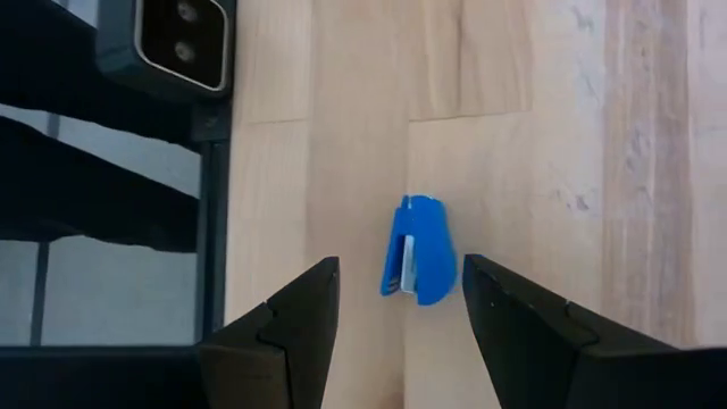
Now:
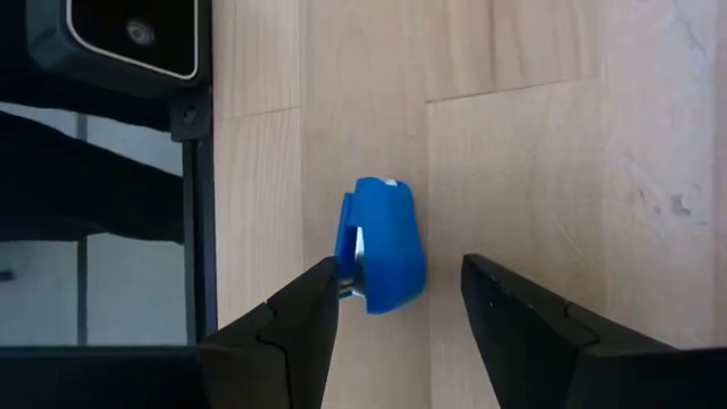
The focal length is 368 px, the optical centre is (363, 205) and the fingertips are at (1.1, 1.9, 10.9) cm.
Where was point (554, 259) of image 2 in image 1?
[498, 243]
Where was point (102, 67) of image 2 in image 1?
[154, 78]
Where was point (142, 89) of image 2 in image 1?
[177, 97]
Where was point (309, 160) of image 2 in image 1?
[313, 162]
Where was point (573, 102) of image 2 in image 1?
[514, 128]
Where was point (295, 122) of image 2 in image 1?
[303, 132]
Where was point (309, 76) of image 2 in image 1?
[316, 97]
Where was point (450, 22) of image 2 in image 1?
[428, 65]
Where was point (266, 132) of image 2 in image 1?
[278, 139]
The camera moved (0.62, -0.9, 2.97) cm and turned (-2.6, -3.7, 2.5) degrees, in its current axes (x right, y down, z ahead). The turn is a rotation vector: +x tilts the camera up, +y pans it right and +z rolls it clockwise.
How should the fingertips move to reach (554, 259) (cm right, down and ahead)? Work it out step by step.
Same point in image 1: (498, 243)
Lens distortion: small
Without the rotation = (498, 243) rotated by (2.6, 3.7, -2.5) degrees = (526, 220)
Parallax in y = 220 - 259 = -39 px
Pixels from centre = 220 - 205 = 15 px
Depth = (focal length · move down - pixels from centre · move ahead) / parallax = (368 · (-0.9) - 15 · 2.97) / (-39) = (-331.2 - 44.55) / (-39) = -375.75 / (-39) = 9.6 cm
Right of the camera = (x - centre x) · depth / focal length = (554 - 363) · 9.6 / 368 = 5.0 cm
Down from the camera = (y - centre y) · depth / focal length = (259 - 205) · 9.6 / 368 = 1.4 cm
From the fingertips = (right, down, depth) - fingertips = (5.0, 1.4, 9.6) - (1.1, 1.9, 10.9) = (3.9, -0.5, -1.3) cm
Between the fingers? maybe
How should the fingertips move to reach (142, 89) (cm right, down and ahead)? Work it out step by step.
Same point in image 1: (177, 97)
Lens distortion: small
Without the rotation = (177, 97) rotated by (2.6, 3.7, -2.5) degrees = (199, 90)
Parallax in x = 199 - 142 = 57 px
Pixels from centre = 199 - 363 = -164 px
Depth = (focal length · move right - pixels from centre · move ahead) / parallax = (368 · 0.62 - (-164) · 2.97) / 57 = (228.16 - (-487.08)) / 57 = 715.24 / 57 = 12.5 cm
Right of the camera = (x - centre x) · depth / focal length = (142 - 363) · 12.5 / 368 = -7.5 cm
Down from the camera = (y - centre y) · depth / focal length = (89 - 205) · 12.5 / 368 = -3.9 cm
From the fingertips = (right, down, depth) - fingertips = (-7.5, -3.9, 12.5) - (1.1, 1.9, 10.9) = (-8.6, -5.8, 1.6) cm
Between the fingers? no
